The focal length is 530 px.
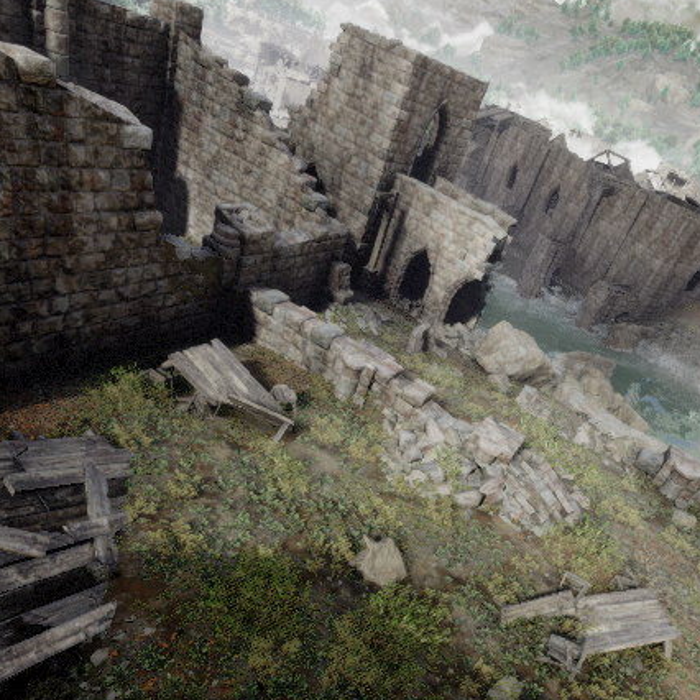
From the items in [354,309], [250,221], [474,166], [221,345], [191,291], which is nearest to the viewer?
[221,345]

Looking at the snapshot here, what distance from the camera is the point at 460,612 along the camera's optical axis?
31.7ft

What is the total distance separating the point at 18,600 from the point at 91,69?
19542 millimetres

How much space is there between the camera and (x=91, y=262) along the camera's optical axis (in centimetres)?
1352

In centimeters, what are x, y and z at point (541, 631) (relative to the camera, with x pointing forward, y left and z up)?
(953, -383, -565)

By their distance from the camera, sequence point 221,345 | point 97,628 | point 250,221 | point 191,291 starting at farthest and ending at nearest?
1. point 250,221
2. point 191,291
3. point 221,345
4. point 97,628

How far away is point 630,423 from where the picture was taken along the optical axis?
22.7 m

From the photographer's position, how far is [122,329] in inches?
596

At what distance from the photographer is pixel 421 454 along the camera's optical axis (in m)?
13.5

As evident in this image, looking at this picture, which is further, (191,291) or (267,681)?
(191,291)

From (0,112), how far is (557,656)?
14.0 metres

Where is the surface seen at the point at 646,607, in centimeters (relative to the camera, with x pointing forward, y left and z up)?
(983, -627, -543)

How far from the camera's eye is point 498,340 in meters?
20.2

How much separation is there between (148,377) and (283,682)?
9221 millimetres

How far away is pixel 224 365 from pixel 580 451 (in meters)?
11.4

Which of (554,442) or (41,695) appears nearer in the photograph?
(41,695)

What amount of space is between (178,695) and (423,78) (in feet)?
76.6

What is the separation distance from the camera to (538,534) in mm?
12171

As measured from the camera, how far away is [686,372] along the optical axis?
115 feet

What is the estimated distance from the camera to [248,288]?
17666 mm

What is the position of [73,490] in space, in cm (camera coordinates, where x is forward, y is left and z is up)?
(1018, 502, -265)

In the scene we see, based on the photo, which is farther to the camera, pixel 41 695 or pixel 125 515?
pixel 125 515

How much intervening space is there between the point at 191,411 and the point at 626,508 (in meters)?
12.1
